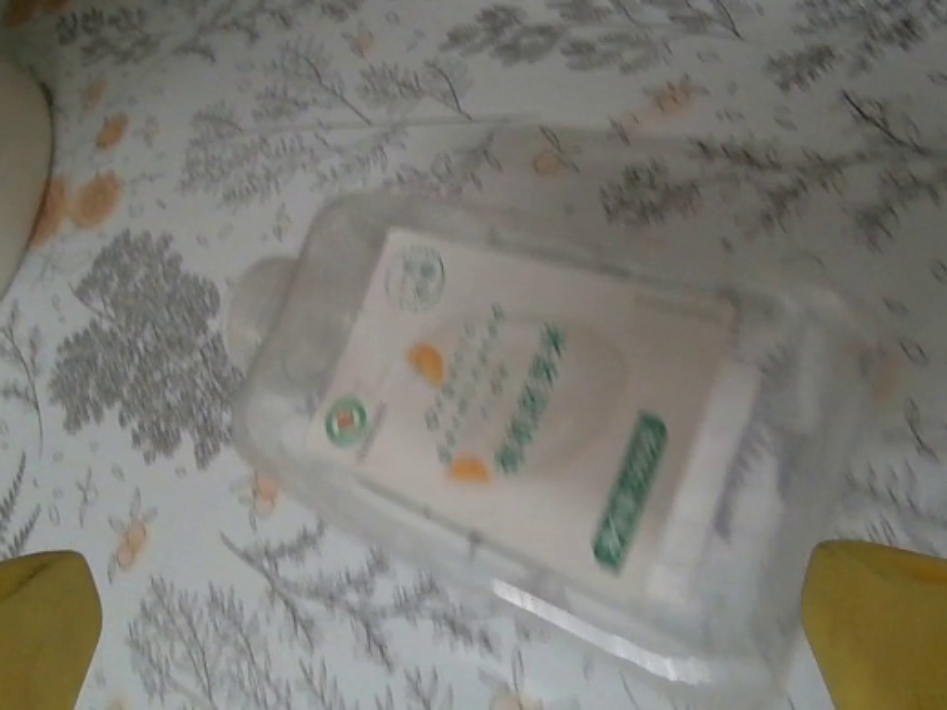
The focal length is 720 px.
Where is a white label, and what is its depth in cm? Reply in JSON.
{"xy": [515, 395], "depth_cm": 15.4}
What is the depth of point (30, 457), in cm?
29.9
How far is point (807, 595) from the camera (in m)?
0.094
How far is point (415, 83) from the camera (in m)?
0.269
